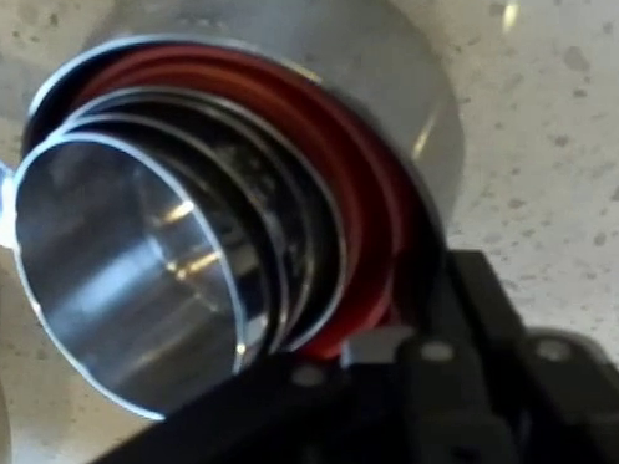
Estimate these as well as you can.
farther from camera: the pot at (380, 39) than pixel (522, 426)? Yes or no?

yes

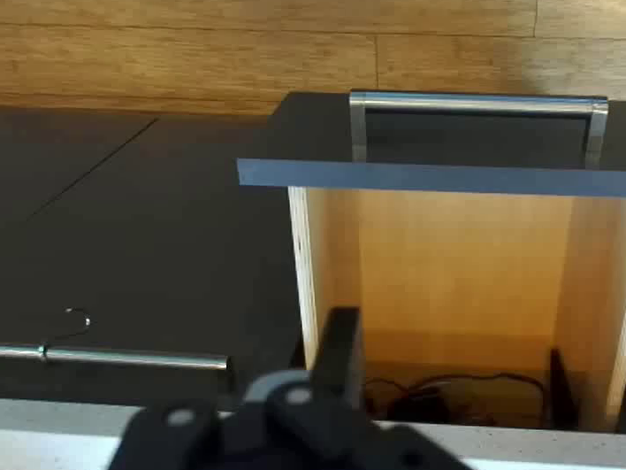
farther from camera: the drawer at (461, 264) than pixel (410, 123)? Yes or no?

yes

